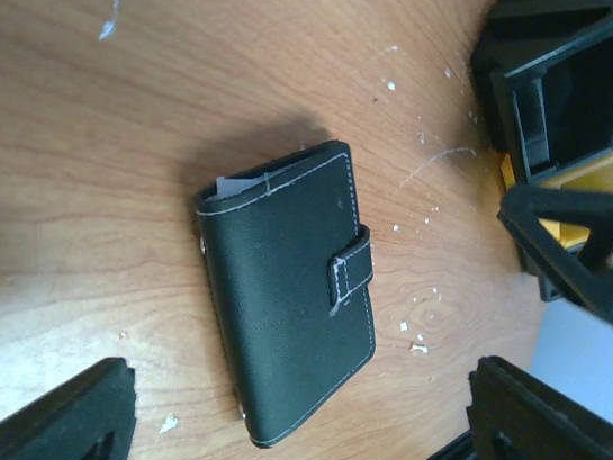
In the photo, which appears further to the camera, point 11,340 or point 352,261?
point 352,261

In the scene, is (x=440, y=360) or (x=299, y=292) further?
(x=440, y=360)

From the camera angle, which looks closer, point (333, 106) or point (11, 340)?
point (11, 340)

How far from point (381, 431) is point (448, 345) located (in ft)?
0.350

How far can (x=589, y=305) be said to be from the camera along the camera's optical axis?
0.730 feet

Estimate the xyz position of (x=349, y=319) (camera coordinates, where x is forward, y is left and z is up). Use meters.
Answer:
(0.192, -0.018, -0.039)

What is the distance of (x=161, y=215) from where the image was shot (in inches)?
5.34

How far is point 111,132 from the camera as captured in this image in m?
0.118

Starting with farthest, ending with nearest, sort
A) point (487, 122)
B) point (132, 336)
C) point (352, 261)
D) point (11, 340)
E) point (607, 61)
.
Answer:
point (607, 61) → point (487, 122) → point (352, 261) → point (132, 336) → point (11, 340)

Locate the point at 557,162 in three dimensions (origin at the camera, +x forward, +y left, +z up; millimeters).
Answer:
(331, -187, 50)

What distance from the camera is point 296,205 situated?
0.502ft

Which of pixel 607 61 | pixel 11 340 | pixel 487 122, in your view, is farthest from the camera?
pixel 607 61

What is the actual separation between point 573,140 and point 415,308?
179 millimetres

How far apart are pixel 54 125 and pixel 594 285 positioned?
0.242 metres

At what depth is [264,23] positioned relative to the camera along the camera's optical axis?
0.498ft

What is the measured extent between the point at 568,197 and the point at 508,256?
9.48 inches

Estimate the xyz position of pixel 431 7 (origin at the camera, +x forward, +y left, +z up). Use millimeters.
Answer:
(239, -68, 122)

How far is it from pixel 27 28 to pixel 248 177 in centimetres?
7.3

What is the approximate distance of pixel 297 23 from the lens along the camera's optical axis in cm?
16.4

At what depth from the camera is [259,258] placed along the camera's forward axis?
0.144 metres

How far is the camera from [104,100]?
0.376 ft

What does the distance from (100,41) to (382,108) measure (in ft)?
0.473

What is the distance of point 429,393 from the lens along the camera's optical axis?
0.362 m
